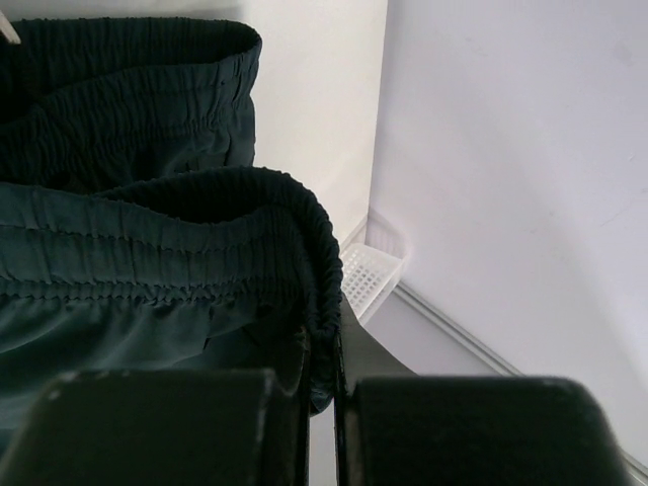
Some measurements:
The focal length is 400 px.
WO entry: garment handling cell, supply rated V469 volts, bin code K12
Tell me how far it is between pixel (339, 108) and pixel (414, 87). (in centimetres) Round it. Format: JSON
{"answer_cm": 9}
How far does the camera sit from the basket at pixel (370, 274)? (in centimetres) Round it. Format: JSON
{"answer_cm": 76}
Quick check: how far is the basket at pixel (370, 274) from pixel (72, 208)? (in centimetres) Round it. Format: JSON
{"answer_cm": 65}
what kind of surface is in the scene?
a plain white flat surface
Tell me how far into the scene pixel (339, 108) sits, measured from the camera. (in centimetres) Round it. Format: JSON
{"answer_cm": 39}
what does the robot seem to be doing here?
It seems to be handling a dark garment by its elasticated edge, maybe to fold or move it.
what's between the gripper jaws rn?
dark green elasticated fabric
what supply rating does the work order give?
The work order gives a supply rating of V469 volts.
